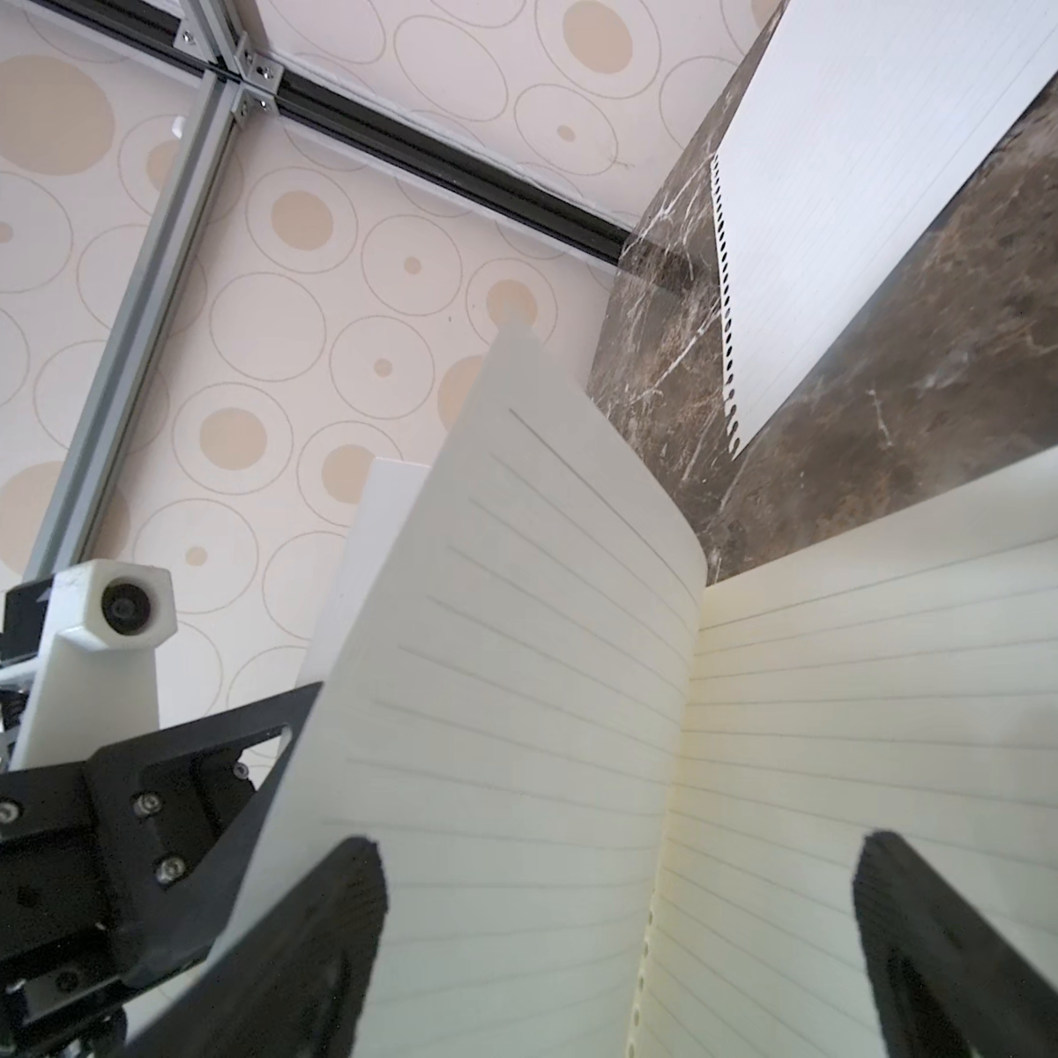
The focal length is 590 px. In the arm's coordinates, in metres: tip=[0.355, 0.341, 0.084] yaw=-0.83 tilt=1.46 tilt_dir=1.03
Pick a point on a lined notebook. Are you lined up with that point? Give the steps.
Lined notebook: at (666, 868)
Where the gripper would land, going straight down: (957, 919)
Gap right in the image ≈ -0.113 m
Gap up in the image ≈ 0.041 m
Image right, in the arm's axes = (cos(yaw), sin(yaw)) = (cos(-0.83), sin(-0.83)) = (0.675, -0.738)
Image up, in the arm's axes = (-sin(yaw), cos(yaw)) = (0.738, 0.675)
Move = gap right × image right + gap up × image up = -0.113 × (0.675, -0.738) + 0.041 × (0.738, 0.675) = (-0.046, 0.111) m
Goal = tip + move = (0.355, 0.341) + (-0.046, 0.111) = (0.309, 0.452) m
Length of the move = √((-0.046)² + 0.111²) = 0.120 m
Lined up (within 0.02 m)? 0.120 ≥ 0.02, so no
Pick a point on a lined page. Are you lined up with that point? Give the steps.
Lined page: at (949, 685)
Where the gripper would land, going straight down: (957, 919)
Gap right in the image ≈ 0.017 m
Gap up in the image ≈ 0.038 m
Image right, in the arm's axes = (cos(yaw), sin(yaw)) = (cos(-0.83), sin(-0.83)) = (0.675, -0.738)
Image up, in the arm's axes = (-sin(yaw), cos(yaw)) = (0.738, 0.675)
Move = gap right × image right + gap up × image up = 0.017 × (0.675, -0.738) + 0.038 × (0.738, 0.675) = (0.040, 0.013) m
Goal = tip + move = (0.355, 0.341) + (0.040, 0.013) = (0.395, 0.354) m
Length of the move = √(0.040² + 0.013²) = 0.042 m
Lined up (within 0.02 m)? 0.042 ≥ 0.02, so no
